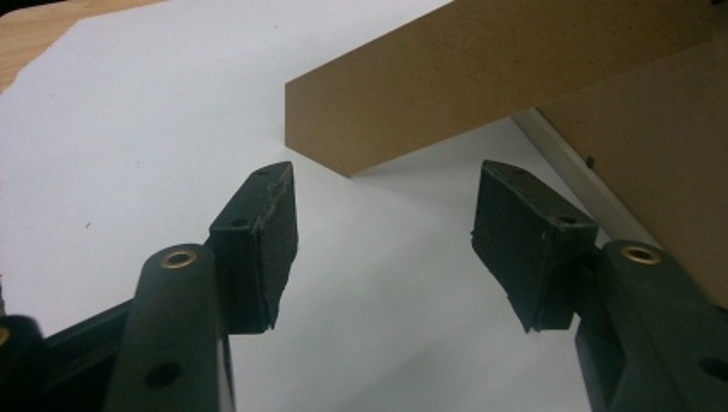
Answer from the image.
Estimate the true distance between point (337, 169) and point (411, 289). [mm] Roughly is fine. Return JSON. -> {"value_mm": 83}
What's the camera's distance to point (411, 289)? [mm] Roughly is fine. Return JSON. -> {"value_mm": 173}
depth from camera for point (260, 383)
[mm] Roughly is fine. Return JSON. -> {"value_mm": 144}
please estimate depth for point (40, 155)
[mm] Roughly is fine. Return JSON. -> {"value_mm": 217}
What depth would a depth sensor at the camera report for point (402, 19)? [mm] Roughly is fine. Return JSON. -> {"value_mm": 343}
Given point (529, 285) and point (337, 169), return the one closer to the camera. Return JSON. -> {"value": "point (529, 285)"}
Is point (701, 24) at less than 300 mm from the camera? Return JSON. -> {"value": true}
